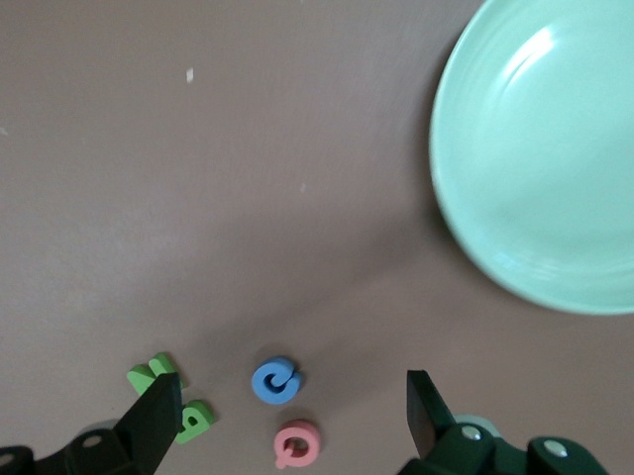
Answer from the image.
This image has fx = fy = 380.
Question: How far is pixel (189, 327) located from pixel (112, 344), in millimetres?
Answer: 62 millimetres.

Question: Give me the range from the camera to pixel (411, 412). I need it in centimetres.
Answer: 14.0 centimetres.

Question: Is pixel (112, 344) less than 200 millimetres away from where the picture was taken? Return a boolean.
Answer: False

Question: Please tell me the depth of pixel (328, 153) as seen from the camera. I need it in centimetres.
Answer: 23.6 centimetres.

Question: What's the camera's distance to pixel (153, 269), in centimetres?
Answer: 26.1 centimetres.

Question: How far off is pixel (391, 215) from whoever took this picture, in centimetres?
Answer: 23.9 centimetres.

